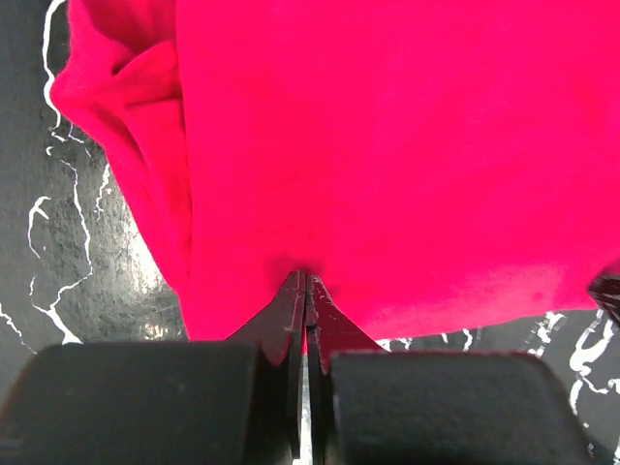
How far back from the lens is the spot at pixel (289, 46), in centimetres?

The spot at pixel (289, 46) sits about 13.2 cm away.

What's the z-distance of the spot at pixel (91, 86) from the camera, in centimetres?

About 12.6 cm from the camera.

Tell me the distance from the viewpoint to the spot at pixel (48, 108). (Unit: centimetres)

Close to 14.9 cm.

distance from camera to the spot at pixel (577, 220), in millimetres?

That's 166 mm.

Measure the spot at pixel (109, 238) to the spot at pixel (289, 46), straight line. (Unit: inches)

Roughly 4.4 in in a straight line.

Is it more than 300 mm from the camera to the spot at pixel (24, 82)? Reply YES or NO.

NO

